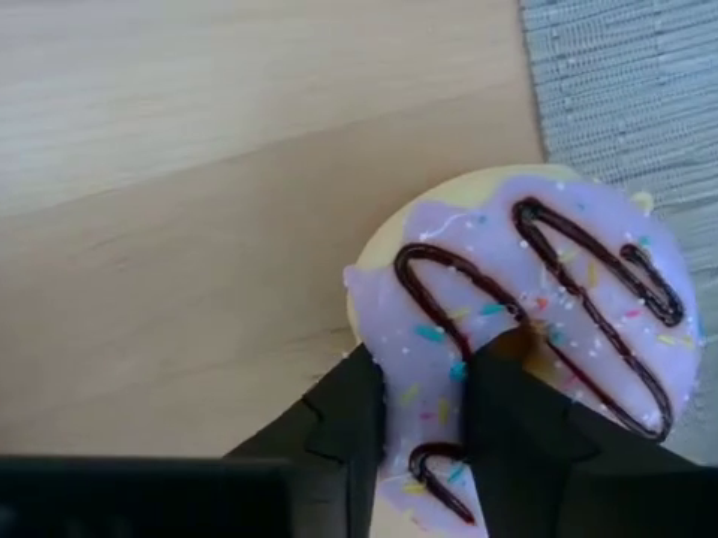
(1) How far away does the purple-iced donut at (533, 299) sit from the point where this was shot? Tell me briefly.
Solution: Roughly 9.1 cm.
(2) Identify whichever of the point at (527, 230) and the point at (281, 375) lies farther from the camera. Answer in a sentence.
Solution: The point at (281, 375) is further away.
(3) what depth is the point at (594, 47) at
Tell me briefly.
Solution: Close to 11.1 cm.
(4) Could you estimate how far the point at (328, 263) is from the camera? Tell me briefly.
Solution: Looks like 11.5 cm.
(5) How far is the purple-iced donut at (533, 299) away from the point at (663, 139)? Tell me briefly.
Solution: Straight line: 6.3 cm.
